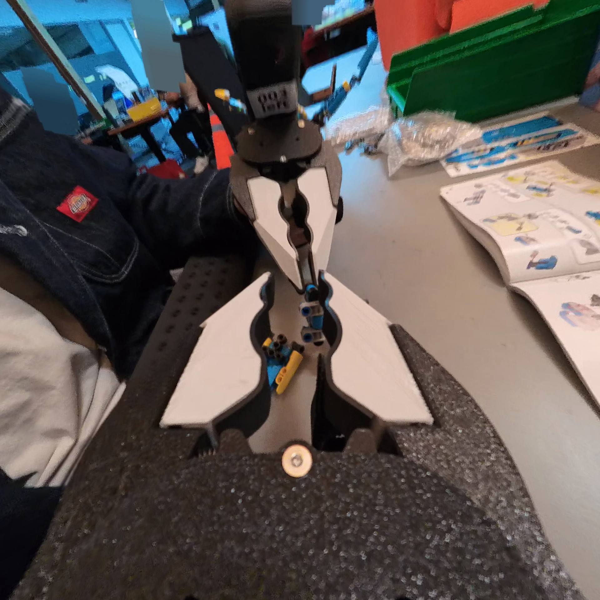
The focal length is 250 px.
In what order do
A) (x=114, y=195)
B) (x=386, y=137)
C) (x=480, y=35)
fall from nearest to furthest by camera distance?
(x=114, y=195), (x=386, y=137), (x=480, y=35)

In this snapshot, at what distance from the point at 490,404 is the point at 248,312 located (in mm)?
177

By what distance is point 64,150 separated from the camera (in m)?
0.294

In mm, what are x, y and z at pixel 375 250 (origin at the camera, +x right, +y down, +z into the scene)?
(91, -60, 303)

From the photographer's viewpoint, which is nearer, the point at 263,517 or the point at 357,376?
the point at 263,517

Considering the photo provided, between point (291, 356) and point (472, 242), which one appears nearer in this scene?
point (291, 356)

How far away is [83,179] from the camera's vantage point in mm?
301

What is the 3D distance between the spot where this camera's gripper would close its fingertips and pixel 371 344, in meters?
0.078

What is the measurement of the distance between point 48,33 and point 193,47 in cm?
566.5

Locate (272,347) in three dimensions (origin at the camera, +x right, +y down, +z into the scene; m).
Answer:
(-0.026, 0.044, 0.233)

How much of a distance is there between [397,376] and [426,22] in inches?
30.05

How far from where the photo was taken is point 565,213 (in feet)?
0.748

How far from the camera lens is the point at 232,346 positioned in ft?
0.278

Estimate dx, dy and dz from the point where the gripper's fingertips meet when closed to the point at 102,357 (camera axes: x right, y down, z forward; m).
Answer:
(-0.233, 0.084, 0.146)

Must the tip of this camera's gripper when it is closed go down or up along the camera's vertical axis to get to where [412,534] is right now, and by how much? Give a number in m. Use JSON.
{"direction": "down", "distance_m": 0.054}

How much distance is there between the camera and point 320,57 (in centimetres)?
245.6

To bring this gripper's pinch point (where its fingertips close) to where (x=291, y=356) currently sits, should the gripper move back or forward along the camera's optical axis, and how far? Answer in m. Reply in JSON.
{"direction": "forward", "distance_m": 0.072}

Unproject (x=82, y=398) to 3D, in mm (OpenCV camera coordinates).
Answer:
(-237, 107, 273)

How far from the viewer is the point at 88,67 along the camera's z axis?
4.353 meters

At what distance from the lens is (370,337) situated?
88mm

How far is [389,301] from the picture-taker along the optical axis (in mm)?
249

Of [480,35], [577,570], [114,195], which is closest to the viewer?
[577,570]

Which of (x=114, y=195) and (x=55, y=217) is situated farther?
(x=114, y=195)

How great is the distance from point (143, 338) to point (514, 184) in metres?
0.514

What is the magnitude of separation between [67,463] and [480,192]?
21.28 inches

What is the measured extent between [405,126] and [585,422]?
1.428 ft

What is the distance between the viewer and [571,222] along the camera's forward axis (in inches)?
8.61
